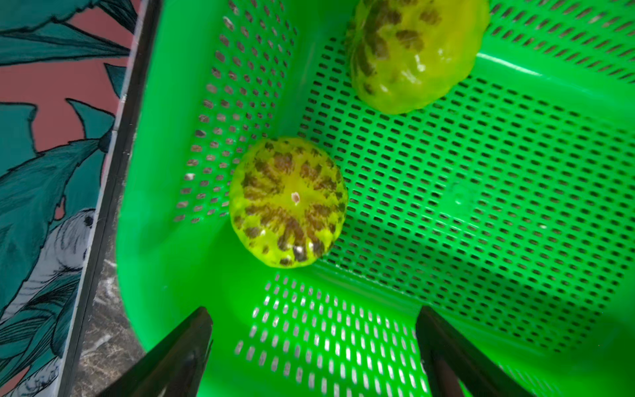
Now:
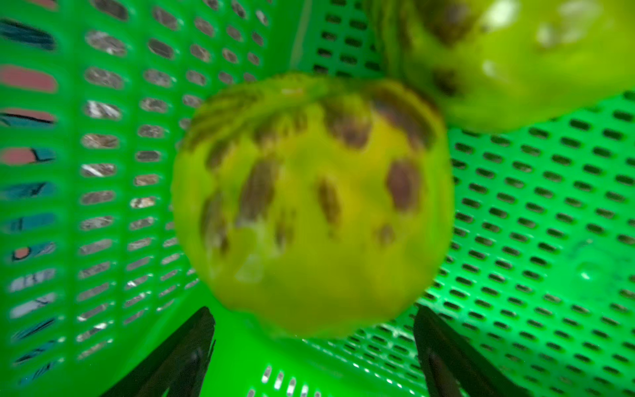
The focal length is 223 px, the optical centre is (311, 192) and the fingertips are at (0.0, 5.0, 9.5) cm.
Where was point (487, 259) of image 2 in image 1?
[409, 194]
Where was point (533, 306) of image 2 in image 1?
[434, 221]
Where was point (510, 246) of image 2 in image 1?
[421, 186]
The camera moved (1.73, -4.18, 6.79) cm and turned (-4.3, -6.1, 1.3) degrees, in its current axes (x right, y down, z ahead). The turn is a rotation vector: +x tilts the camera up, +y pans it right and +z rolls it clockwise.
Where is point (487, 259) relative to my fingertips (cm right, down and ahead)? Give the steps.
Match in image 1: (409, 194)
Lens distortion: small
Without the rotation = (409, 194) rotated by (4.3, 6.1, -1.3) degrees = (439, 174)
Parallax in y = 174 - 259 = -85 px
Pixels from centre = 174 - 192 = -18 px
Depth = (focal length * move down - pixels from centre * move ahead) / parallax = (223 * (-4.18) - (-18) * 6.79) / (-85) = (-932.14 - (-122.22)) / (-85) = -809.92 / (-85) = 9.5 cm
Right of the camera: about 7.5 cm
Down from the camera: about 2.7 cm
Offset = (right, down, depth) - fingertips = (7.5, 2.7, 9.5) - (0.0, 5.0, 9.5) = (7.5, -2.3, 0.0) cm
Would the fingertips close on that exact spot? no
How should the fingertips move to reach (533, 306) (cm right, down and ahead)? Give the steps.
Match in image 1: (434, 221)
Lens distortion: small
Without the rotation = (434, 221) rotated by (4.3, 6.1, -1.3) degrees = (467, 202)
Parallax in y = 202 - 306 = -104 px
Pixels from centre = 202 - 192 = 10 px
Depth = (focal length * move down - pixels from centre * move ahead) / parallax = (223 * (-4.18) - 10 * 6.79) / (-104) = (-932.14 - 67.9) / (-104) = -1000.04 / (-104) = 9.6 cm
Right of the camera: about 9.6 cm
Down from the camera: about 4.6 cm
Offset = (right, down, depth) - fingertips = (9.6, 4.6, 9.6) - (0.0, 5.0, 9.5) = (9.6, -0.4, 0.1) cm
Would the fingertips close on that exact spot? no
